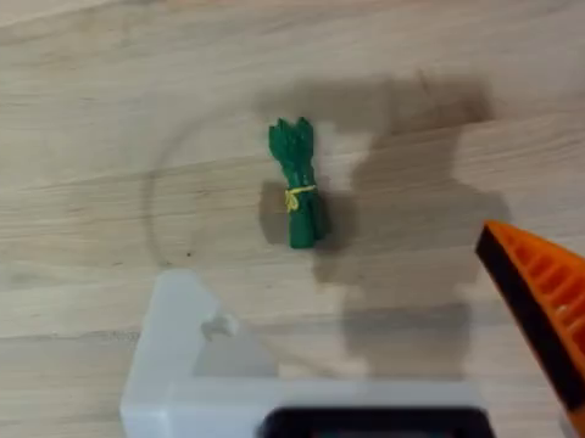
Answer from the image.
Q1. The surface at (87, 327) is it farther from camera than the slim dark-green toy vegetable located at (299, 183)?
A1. Yes

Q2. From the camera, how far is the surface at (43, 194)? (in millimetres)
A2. About 387 millimetres from the camera.

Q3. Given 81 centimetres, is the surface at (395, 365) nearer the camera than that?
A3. Yes

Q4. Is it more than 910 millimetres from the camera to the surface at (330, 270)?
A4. No

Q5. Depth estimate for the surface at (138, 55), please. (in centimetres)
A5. About 36.0 centimetres.

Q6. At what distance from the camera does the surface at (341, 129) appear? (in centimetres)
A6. About 34.9 centimetres.

